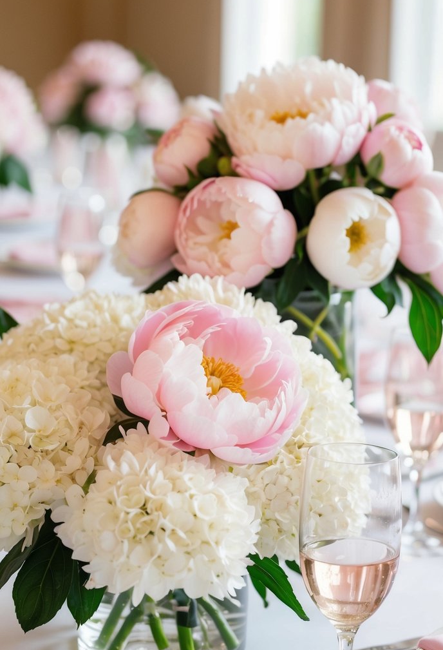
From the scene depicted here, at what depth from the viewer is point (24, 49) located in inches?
285

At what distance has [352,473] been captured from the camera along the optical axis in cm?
66

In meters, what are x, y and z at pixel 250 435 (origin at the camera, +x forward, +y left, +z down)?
(0.63, -0.02, 0.07)

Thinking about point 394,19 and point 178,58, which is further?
point 178,58

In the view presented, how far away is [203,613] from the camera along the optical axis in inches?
29.0

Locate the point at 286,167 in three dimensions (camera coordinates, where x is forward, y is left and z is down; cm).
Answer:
(94, -6, -15)

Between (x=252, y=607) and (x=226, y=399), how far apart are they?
0.30 m

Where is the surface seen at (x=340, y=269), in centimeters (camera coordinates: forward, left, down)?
(93, -11, -5)

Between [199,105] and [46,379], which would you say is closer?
[46,379]

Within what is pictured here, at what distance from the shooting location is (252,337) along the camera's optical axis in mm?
682

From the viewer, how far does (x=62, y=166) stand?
3446mm

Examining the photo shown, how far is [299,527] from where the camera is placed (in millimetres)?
654

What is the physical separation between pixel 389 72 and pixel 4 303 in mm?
3297

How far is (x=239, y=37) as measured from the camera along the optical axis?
5.98 meters

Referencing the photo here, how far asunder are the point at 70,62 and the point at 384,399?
2839 millimetres

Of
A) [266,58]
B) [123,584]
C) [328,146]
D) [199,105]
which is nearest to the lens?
[123,584]

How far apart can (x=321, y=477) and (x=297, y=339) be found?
131mm

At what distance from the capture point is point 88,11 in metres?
7.19

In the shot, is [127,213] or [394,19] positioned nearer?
[127,213]

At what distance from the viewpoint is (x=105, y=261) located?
2306mm

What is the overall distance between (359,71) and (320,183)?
153 inches

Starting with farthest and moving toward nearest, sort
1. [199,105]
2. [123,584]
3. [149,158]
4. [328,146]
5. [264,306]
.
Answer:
[149,158] > [199,105] > [328,146] > [264,306] > [123,584]

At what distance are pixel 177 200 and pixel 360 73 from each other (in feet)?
12.4
